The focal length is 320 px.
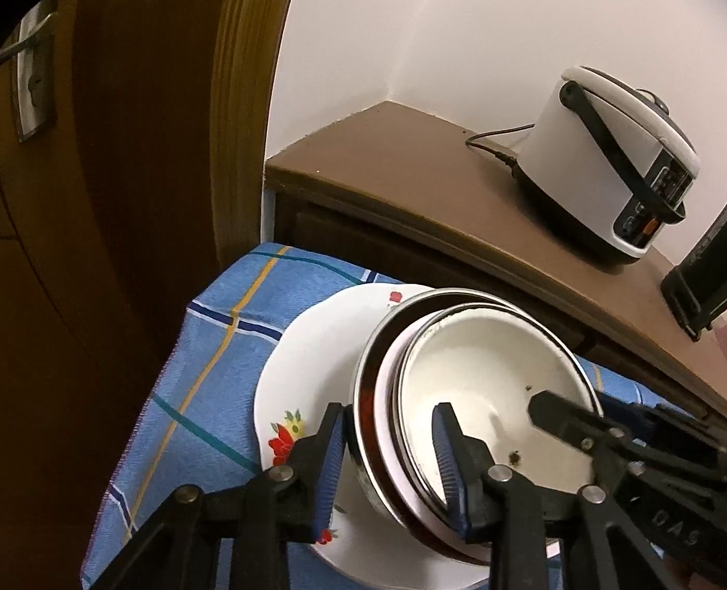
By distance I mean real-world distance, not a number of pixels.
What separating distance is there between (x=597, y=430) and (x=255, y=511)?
0.425 feet

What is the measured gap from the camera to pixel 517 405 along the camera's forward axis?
0.480 feet

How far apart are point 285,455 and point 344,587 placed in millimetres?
75

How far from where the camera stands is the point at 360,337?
0.557 ft

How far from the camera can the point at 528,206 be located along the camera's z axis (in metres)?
0.34

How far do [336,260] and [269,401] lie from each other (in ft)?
0.47

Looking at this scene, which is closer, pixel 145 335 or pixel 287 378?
pixel 287 378

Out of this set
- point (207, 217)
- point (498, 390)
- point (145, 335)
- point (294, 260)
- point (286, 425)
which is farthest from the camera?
point (145, 335)

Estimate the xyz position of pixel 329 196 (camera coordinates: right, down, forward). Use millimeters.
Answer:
(-29, -84, 262)

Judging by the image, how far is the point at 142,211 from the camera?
0.22 meters

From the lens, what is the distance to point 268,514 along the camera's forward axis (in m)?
0.06

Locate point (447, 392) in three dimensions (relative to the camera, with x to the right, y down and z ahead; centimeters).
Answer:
(4.1, 4.7, 14.7)

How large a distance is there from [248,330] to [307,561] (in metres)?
0.14

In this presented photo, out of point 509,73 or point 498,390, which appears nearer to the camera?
point 498,390

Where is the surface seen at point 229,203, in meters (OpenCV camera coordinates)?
(-0.101, -0.071, 0.220)

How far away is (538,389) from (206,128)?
9.49 inches

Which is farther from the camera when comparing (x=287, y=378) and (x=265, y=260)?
(x=265, y=260)

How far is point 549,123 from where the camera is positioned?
0.894ft

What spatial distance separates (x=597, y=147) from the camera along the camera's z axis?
0.723 ft

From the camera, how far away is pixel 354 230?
0.28 metres

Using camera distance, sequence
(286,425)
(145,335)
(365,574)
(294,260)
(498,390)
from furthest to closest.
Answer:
1. (145,335)
2. (294,260)
3. (498,390)
4. (286,425)
5. (365,574)

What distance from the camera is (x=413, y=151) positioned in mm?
346

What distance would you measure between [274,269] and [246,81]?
0.14 m
